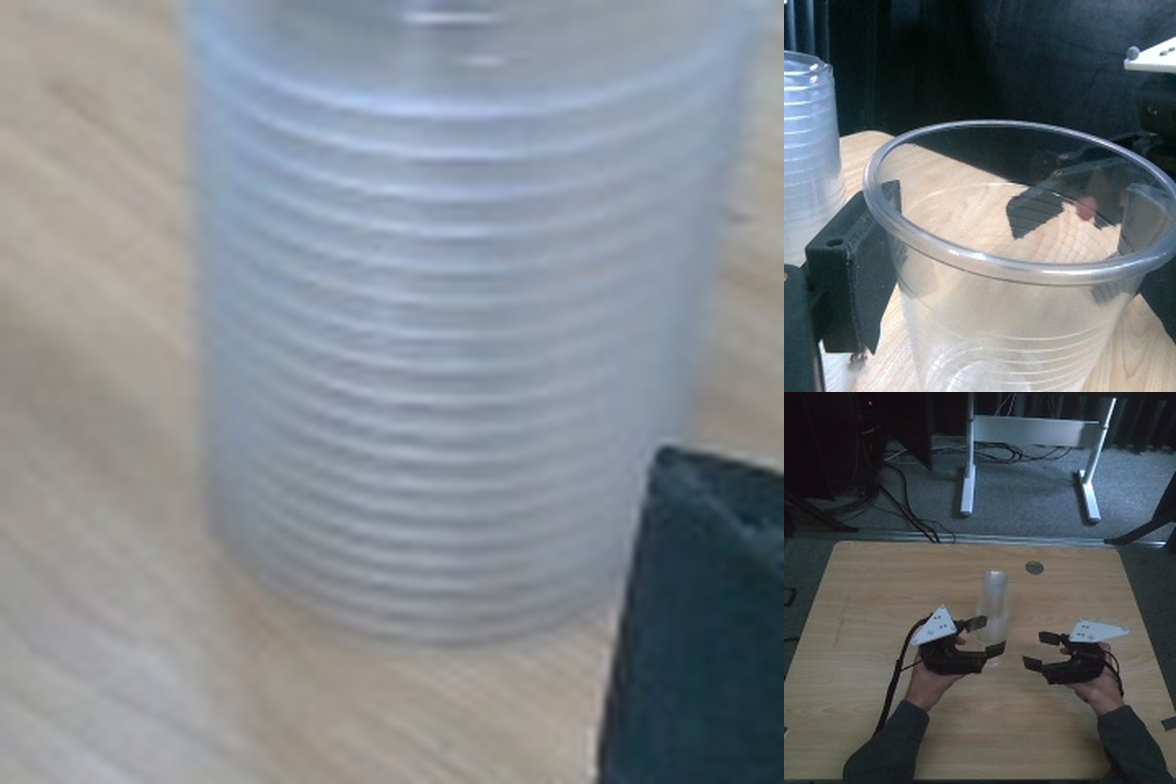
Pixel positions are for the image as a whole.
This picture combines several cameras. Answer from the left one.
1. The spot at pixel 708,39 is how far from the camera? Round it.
Approximately 0.19 m.
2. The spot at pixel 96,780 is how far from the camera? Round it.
Approximately 0.22 m.
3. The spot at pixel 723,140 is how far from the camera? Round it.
Approximately 0.20 m.
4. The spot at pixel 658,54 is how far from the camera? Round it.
Approximately 0.19 m.
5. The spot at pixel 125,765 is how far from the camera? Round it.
Approximately 0.22 m.
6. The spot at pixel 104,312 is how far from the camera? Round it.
Approximately 0.30 m.
